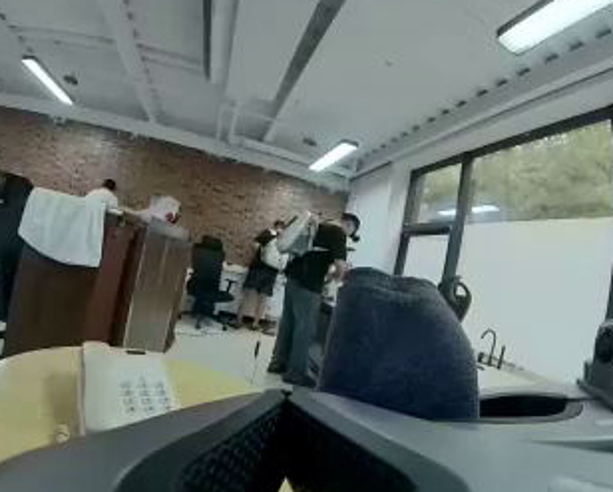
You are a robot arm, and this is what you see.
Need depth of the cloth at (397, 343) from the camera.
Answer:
0.13 metres.
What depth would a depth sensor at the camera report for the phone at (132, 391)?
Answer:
0.40 metres.
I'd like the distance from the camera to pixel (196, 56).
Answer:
2.72 metres.
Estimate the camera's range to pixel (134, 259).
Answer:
1.20 metres.
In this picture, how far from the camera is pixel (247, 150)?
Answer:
4.59 metres.
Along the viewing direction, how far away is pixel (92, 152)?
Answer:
3.78 metres.
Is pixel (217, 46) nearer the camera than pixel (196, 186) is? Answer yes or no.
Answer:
Yes.
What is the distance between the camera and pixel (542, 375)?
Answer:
1.99 metres.
